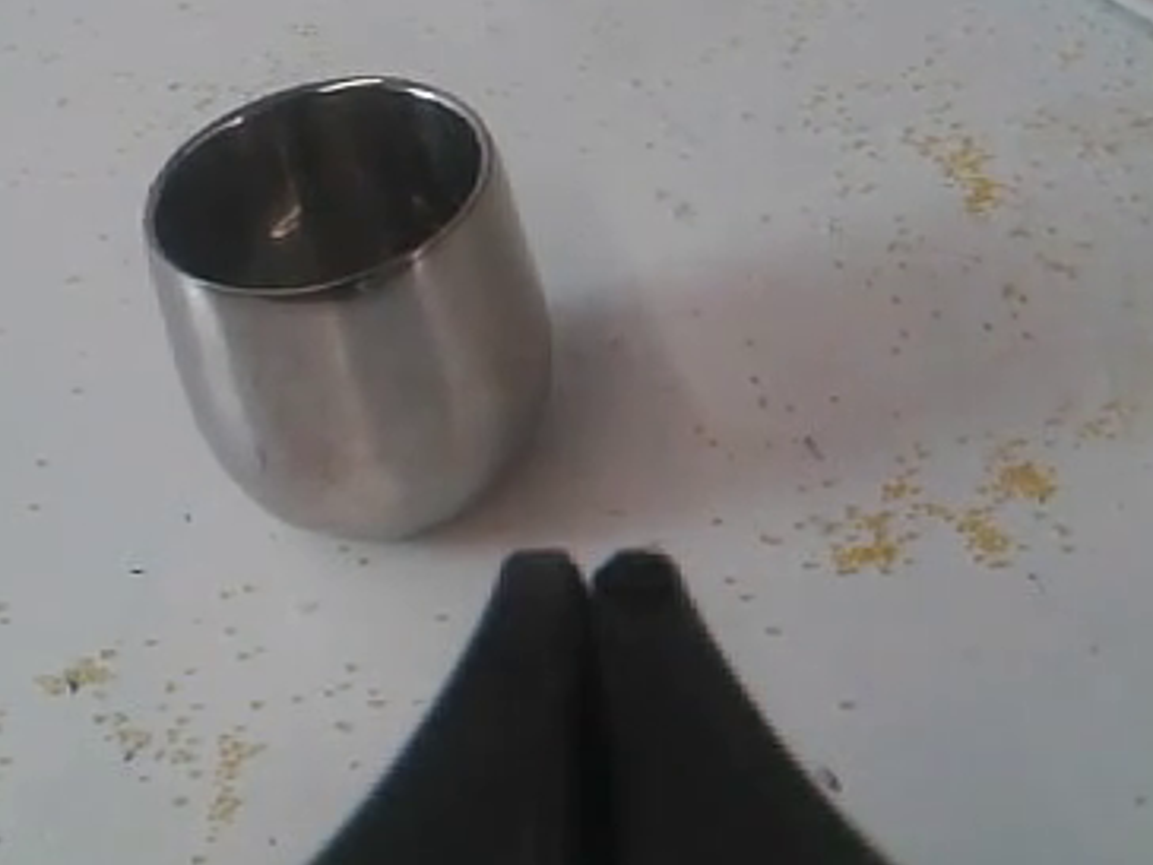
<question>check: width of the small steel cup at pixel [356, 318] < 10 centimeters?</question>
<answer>yes</answer>
